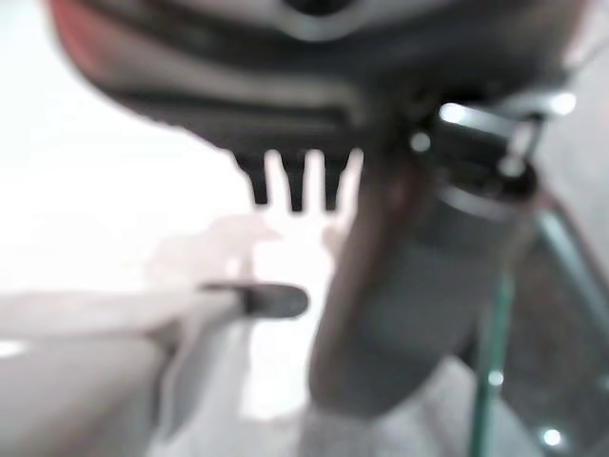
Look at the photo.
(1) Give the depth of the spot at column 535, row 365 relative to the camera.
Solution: 15.2 cm
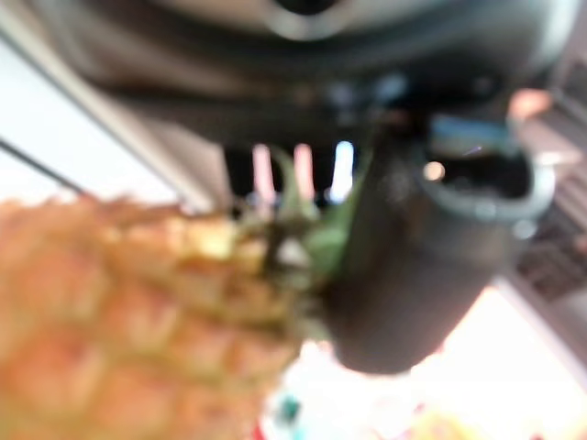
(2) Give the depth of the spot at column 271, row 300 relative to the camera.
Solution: 8.3 cm
